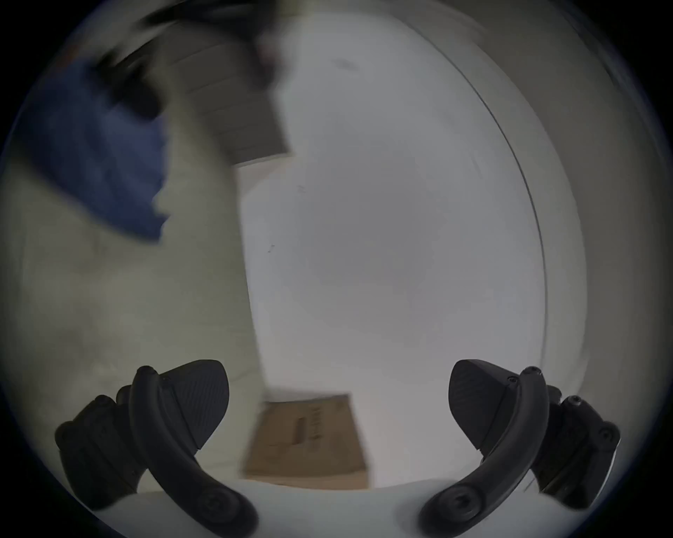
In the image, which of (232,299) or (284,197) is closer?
(232,299)

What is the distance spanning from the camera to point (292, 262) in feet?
3.554

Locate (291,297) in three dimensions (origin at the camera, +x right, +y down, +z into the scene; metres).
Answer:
(-0.248, 0.153, 1.076)

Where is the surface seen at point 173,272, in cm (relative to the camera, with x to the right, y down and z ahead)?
(-42.9, 0.8, 41.1)

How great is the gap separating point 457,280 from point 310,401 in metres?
1.187

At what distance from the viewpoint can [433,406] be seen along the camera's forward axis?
1.129 m

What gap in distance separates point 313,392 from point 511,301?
1.672 meters

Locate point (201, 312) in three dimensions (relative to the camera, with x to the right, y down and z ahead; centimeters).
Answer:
(-43.2, 13.9, 53.6)

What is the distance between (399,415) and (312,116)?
7.136ft

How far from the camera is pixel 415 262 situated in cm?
115.4

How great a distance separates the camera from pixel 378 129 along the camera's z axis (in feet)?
3.809

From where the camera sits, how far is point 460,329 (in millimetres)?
1172

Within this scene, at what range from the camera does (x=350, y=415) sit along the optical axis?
81.3 centimetres

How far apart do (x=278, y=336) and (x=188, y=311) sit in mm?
655

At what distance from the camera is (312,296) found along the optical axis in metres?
1.089

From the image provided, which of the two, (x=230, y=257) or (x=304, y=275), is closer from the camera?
(x=230, y=257)

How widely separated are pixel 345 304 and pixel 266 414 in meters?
0.742

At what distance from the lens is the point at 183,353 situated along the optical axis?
403 mm

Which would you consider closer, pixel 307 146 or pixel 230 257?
pixel 230 257

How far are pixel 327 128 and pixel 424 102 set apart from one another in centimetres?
95.9

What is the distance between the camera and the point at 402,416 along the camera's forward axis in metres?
1.107
